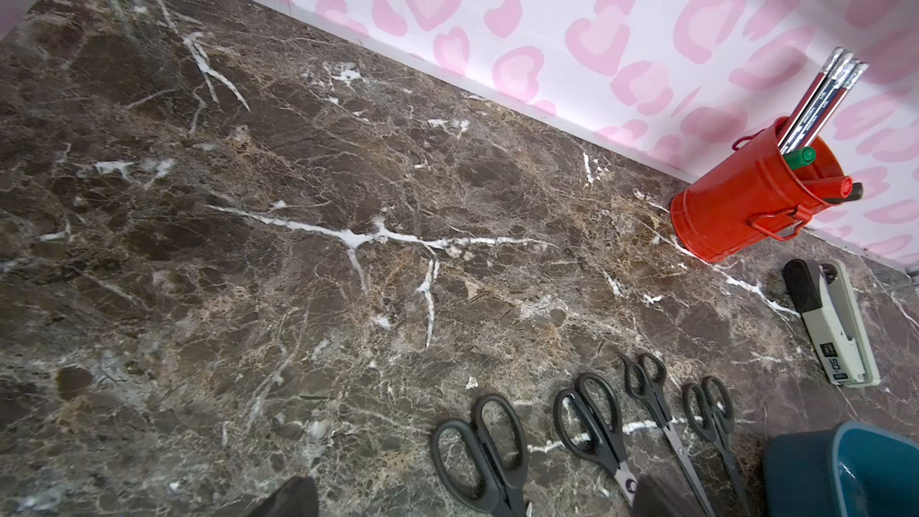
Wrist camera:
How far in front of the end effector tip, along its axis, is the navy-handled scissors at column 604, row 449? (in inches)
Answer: 5.2 inches
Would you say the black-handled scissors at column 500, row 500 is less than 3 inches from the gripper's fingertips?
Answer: nope
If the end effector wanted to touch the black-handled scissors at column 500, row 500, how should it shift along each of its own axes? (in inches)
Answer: right by 0.7 inches; down by 5.4 inches; forward by 3.6 inches
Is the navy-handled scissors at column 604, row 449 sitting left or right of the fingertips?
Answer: right
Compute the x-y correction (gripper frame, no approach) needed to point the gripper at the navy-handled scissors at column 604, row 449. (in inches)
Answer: right by 4.2 inches; down by 5.3 inches
